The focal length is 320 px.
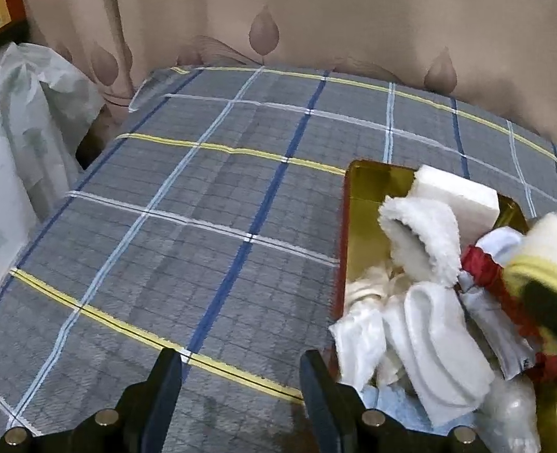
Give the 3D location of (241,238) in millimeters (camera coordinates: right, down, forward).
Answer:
(-30, 10, 263)

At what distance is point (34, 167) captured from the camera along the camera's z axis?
566 millimetres

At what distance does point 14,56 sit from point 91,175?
498 millimetres

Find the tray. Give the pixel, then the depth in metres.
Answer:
(364,193), 0.282 metres

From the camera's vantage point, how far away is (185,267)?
243mm

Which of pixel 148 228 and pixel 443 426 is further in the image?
pixel 148 228

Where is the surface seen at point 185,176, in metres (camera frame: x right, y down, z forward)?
(-0.094, -0.053, 0.314)

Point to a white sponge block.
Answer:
[455, 195]

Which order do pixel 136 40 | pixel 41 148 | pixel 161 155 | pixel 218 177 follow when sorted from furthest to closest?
pixel 41 148
pixel 136 40
pixel 161 155
pixel 218 177

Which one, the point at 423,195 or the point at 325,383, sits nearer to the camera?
the point at 325,383

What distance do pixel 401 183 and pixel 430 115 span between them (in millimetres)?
221

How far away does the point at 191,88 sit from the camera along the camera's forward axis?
448 mm

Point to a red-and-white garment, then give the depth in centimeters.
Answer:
(499,302), 18.2 centimeters

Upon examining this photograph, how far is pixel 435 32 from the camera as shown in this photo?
0.363m

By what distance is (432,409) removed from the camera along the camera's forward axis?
138 mm

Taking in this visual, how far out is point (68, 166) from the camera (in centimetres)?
66.8

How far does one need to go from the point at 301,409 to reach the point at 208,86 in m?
0.444

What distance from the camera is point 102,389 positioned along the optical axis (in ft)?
0.571

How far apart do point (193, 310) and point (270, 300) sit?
5.7 cm

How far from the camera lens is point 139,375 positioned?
18.4 cm
